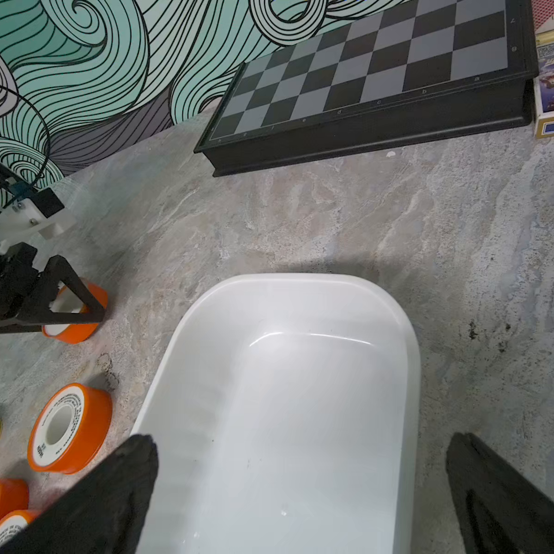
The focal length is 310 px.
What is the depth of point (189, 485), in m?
0.218
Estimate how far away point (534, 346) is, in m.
0.182
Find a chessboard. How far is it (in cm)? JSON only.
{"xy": [431, 49], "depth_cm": 29.5}
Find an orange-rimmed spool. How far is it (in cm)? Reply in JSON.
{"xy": [71, 425], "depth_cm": 27.8}
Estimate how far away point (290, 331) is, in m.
0.244
